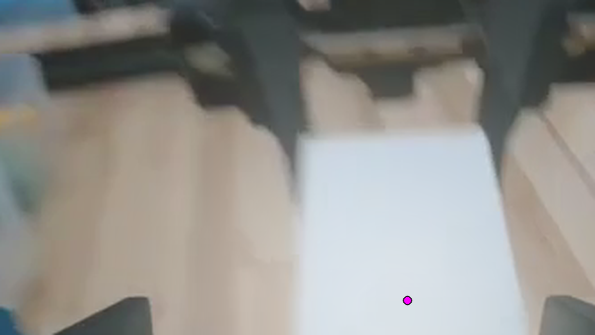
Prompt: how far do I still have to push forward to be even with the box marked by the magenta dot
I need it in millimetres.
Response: 42

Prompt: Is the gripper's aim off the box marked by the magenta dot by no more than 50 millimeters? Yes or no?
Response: Yes.

